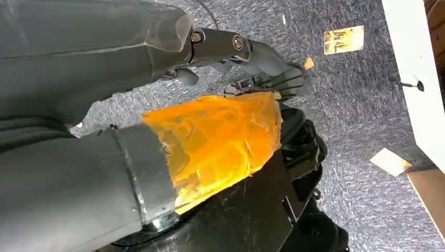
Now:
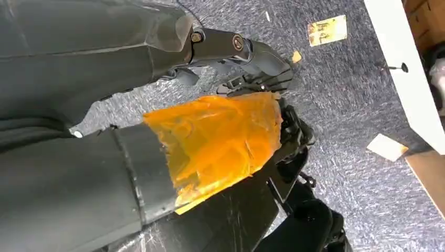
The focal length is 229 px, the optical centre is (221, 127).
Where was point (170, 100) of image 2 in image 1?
[175, 94]
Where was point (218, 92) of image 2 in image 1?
[225, 92]
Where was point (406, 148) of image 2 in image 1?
[409, 164]
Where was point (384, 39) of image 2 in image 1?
[402, 54]
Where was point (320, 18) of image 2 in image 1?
[338, 26]
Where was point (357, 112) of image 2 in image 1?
[364, 125]
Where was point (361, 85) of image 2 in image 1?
[371, 98]
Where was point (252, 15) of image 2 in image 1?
[268, 17]
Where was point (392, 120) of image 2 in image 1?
[399, 136]
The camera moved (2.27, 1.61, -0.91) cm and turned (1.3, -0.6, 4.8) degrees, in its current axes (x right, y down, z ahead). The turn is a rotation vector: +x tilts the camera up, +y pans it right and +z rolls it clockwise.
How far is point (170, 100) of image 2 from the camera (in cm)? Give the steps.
In image 1: (175, 94)
Lens distortion: small
Without the rotation = (175, 94) rotated by (-1.3, 0.6, -4.8) degrees = (175, 103)
Shift in x = 175 - 170 = 5 px, too small to triangulate
Depth by eye ≈ 84.6 cm
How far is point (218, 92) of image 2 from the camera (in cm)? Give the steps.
In image 1: (225, 92)
Lens distortion: small
Without the rotation = (225, 92) rotated by (-1.3, 0.6, -4.8) degrees = (225, 97)
Shift in x = 225 - 218 = 7 px, too small to triangulate
Depth by eye ≈ 75.1 cm
